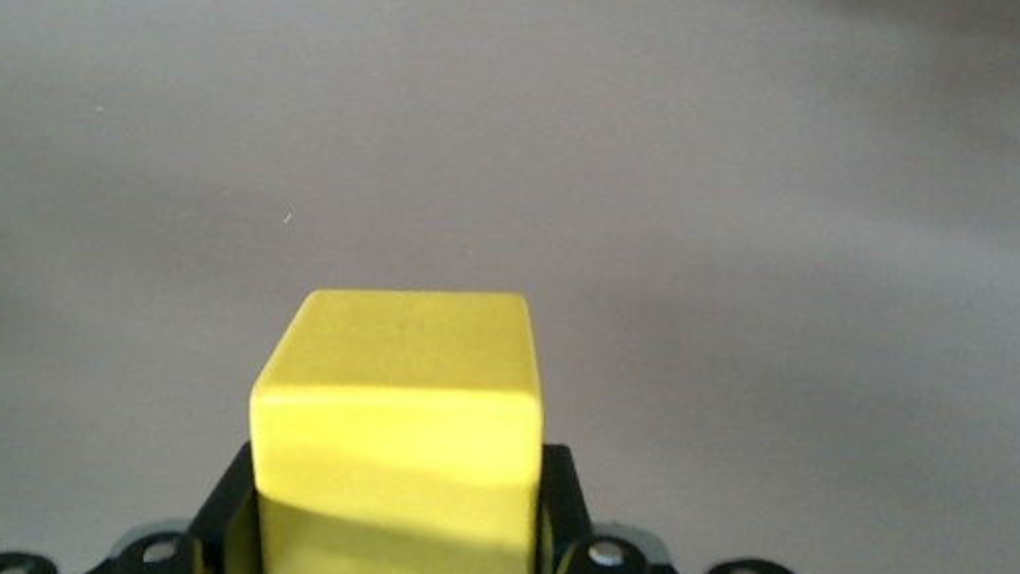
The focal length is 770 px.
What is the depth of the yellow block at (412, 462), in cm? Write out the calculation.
True span ≈ 4.9 cm
Opposite edges: (255, 462), (538, 462)
Span in the image = 538 - 255 = 283 px
Distance from the camera = focal length · true span / span in the image = 770 · 4.9 / 283 = 13.3 cm
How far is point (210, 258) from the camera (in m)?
0.470
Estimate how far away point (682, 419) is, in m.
0.456
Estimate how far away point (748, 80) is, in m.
0.415
